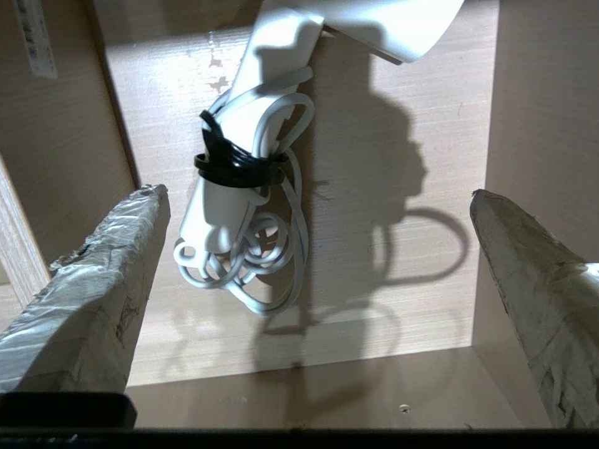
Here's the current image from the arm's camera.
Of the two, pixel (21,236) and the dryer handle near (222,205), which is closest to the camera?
Pixel (21,236)
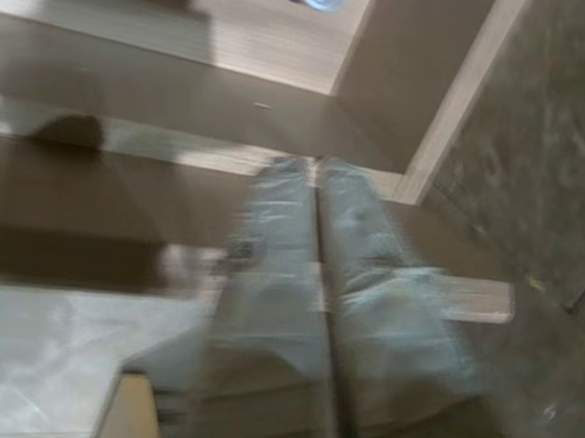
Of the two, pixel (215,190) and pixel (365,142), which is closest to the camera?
Pixel (215,190)
